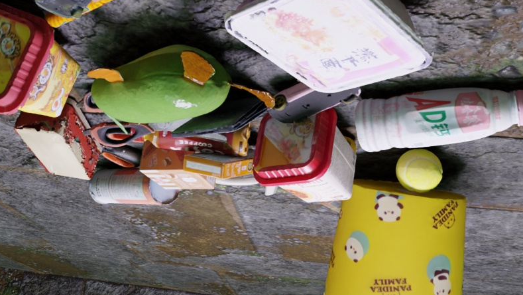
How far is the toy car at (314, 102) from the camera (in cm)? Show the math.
Edge pixels: (277, 120), (359, 87)
Actual size ≈ 11.0 cm
Size in pixels = √((359 − 277)² + (120 − 87)²) = 88 px
Focal length ≈ 610 px
Distance = focal length × actual size / size in pixels = 610 × 11.0 / 88 = 76.2 cm
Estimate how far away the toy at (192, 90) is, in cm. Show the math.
Edge pixels: (106, 114), (267, 92)
Actual size ≈ 19.8 cm
Size in pixels = √((267 − 106)² + (114 − 92)²) = 162 px
Distance = focal length × actual size / size in pixels = 610 × 19.8 / 162 = 74.6 cm
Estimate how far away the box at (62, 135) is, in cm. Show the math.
Edge pixels: (34, 114), (86, 180)
Actual size ≈ 13.5 cm
Size in pixels = √((86 − 34)² + (180 − 114)²) = 84 px
Distance = focal length × actual size / size in pixels = 610 × 13.5 / 84 = 98.0 cm
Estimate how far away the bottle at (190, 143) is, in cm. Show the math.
Edge pixels: (144, 140), (250, 133)
Actual size ≈ 15.9 cm
Size in pixels = √((250 − 144)² + (140 − 133)²) = 106 px
Distance = focal length × actual size / size in pixels = 610 × 15.9 / 106 = 91.5 cm
